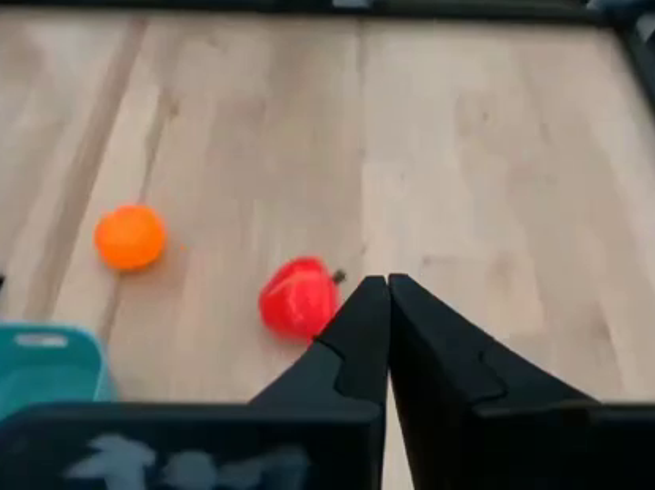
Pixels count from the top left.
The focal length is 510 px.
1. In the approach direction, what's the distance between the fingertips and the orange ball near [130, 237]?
Estimated 253 millimetres.
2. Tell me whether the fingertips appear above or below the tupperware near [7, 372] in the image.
The fingertips appear above the tupperware near [7, 372] in the image.
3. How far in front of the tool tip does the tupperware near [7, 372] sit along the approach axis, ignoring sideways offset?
Roughly 185 millimetres.
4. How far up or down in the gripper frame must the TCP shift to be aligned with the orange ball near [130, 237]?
Move the gripper 98 millimetres down.
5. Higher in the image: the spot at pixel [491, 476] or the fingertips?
The fingertips are higher in the image.
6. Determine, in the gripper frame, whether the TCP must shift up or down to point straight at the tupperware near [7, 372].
Go down.
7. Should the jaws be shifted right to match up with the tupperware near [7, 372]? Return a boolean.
false
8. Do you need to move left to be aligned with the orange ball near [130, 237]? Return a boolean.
true
